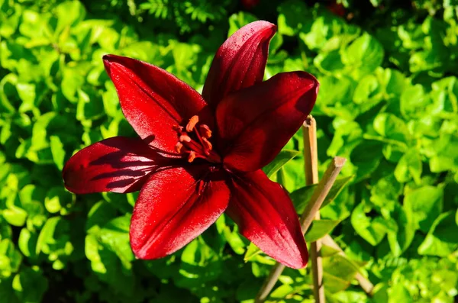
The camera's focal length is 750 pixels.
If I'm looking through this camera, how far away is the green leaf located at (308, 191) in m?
approx. 0.500 metres
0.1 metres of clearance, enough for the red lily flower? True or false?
false
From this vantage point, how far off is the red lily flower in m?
approx. 0.440 metres
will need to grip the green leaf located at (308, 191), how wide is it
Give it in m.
approx. 0.016 metres
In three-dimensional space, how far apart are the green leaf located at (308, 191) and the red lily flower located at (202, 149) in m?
approx. 0.095 metres
